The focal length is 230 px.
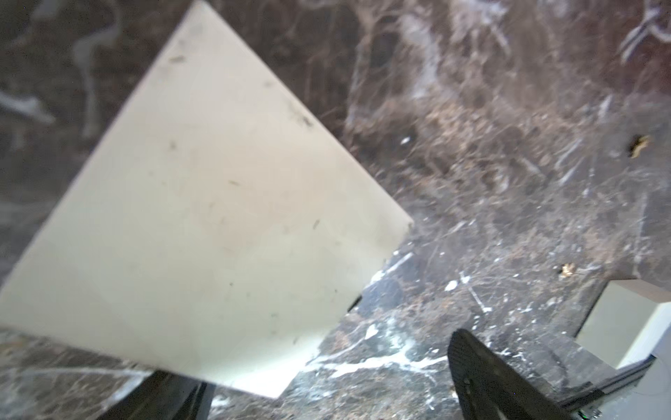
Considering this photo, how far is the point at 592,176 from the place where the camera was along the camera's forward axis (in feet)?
0.584

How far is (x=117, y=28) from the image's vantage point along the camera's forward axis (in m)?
0.068

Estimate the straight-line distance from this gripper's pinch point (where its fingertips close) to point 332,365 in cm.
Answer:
6.6

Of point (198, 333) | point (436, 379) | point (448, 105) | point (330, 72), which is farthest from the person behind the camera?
point (436, 379)

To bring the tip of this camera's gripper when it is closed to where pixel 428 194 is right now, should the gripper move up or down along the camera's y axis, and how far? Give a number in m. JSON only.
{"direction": "up", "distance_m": 0.058}

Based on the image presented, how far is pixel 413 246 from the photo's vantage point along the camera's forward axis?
137 millimetres

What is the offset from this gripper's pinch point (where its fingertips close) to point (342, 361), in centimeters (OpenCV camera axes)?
(0.7, 3.9, 5.4)

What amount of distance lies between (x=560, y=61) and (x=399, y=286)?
0.148m

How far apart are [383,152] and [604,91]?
16.2cm

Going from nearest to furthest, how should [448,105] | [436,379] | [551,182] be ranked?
[448,105] < [551,182] < [436,379]

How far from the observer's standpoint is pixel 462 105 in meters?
0.117

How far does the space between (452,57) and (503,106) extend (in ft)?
0.144

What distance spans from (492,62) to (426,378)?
211 mm

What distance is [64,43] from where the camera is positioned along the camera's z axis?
6.5cm

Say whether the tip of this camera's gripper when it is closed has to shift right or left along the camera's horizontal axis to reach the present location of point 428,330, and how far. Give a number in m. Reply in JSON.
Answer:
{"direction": "right", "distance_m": 0.070}

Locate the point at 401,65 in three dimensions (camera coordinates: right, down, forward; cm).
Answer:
(2.9, -5.7, 9.9)

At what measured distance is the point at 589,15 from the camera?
12.5 centimetres

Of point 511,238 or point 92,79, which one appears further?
point 511,238

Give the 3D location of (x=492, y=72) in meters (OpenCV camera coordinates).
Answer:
(0.080, -0.064, 0.116)

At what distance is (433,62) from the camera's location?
10.4cm

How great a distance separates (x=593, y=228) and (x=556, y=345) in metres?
0.150

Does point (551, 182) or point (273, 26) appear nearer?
point (273, 26)

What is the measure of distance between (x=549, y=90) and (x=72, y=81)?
21.2cm

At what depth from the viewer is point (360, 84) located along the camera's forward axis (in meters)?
0.096

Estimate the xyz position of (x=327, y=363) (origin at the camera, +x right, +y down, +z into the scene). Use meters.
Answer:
(-0.003, 0.089, 0.145)

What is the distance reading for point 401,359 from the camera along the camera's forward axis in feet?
0.562
